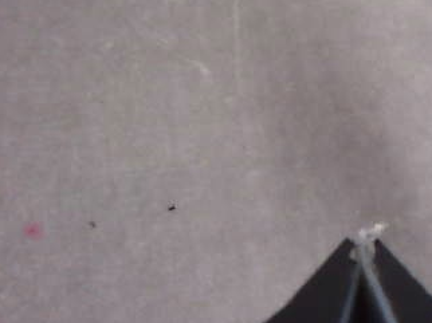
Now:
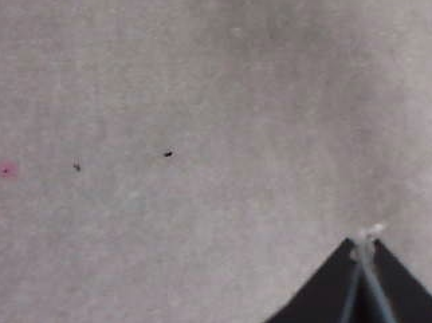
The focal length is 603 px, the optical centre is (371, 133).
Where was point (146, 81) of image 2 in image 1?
[151, 148]
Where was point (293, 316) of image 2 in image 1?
on the gripper
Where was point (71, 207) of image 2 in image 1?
[88, 258]
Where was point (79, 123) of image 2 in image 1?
[94, 187]
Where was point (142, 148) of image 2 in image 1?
[149, 204]
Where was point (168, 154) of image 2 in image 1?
[171, 208]
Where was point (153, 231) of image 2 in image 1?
[160, 276]
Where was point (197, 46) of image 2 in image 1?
[195, 115]
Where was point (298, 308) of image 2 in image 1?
on the gripper
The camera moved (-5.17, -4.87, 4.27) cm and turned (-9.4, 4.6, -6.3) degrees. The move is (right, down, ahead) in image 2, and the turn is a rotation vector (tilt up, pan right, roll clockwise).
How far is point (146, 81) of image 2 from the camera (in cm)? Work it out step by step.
Match in image 1: (151, 148)
Lens distortion: small
Corrected for the turn = (151, 148) rotated by (9.4, -4.6, 6.3) degrees = (96, 19)
Disparity in y = 19 − 81 = -62 px
Pixels from centre = 19 − 133 = -114 px
Depth = (focal length × move down − pixels from centre × move ahead) / disparity = (603 × (-4.87) − (-114) × 4.27) / (-62) = (-2936.61 − (-486.78)) / (-62) = -2449.83 / (-62) = 39.5 cm
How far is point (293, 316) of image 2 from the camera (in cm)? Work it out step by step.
Match in image 1: it moves with the camera, so can't triangulate
Depth by eye ≈ 9.2 cm
